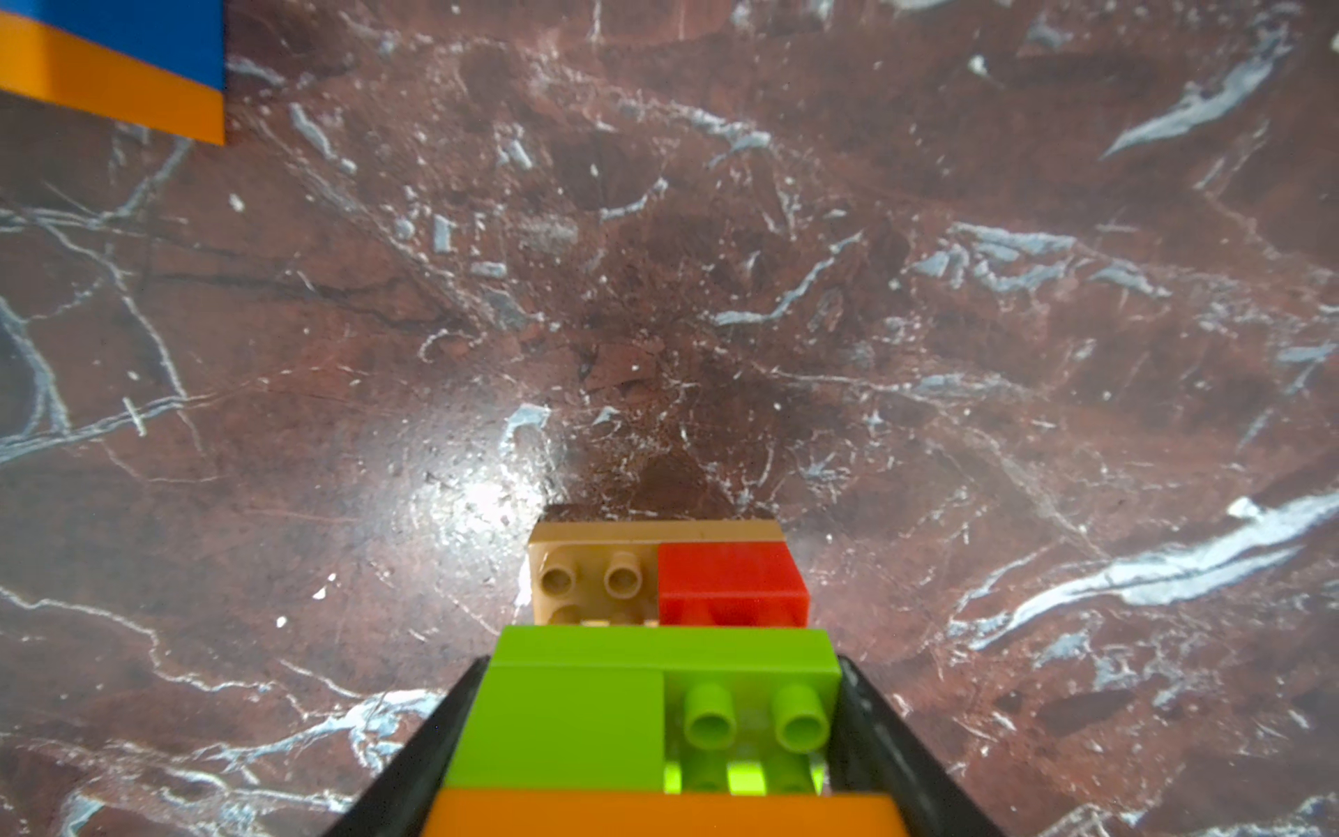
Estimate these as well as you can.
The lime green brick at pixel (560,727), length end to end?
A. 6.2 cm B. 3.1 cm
B. 3.1 cm
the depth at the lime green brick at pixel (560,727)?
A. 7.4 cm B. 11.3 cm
A. 7.4 cm
